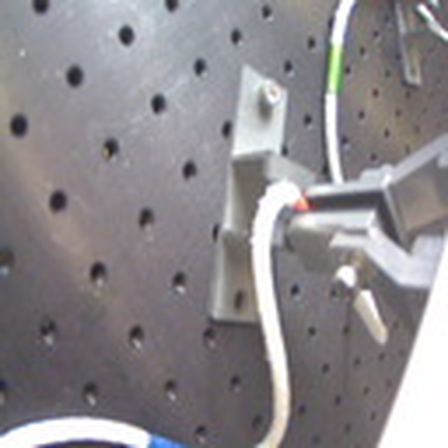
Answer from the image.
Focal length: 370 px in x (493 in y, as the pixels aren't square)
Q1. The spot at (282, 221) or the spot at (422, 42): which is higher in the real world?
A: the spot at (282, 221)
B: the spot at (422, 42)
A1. A

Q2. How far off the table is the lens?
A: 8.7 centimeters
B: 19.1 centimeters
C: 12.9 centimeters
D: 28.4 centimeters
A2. C

